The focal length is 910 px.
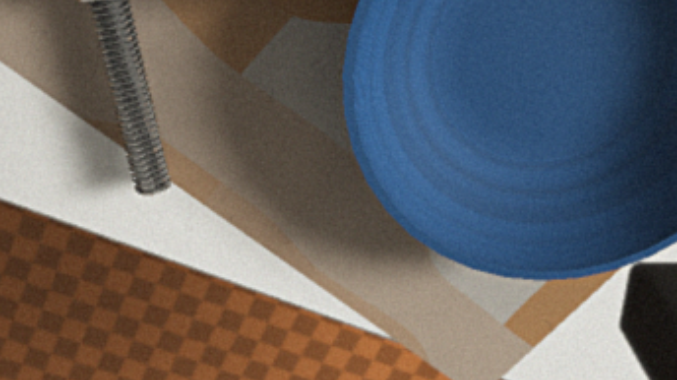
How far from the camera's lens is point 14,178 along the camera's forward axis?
289 millimetres

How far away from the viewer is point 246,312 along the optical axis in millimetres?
1030

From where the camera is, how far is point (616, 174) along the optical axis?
0.960ft

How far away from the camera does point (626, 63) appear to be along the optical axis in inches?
11.17

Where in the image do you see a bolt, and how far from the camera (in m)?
(123, 58), 0.260 m

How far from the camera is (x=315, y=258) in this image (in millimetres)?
309

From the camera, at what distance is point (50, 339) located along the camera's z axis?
3.368 feet

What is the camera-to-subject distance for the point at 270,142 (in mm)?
290

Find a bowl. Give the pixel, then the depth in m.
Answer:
[575,60], 0.282 m

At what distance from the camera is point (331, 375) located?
107.3 cm
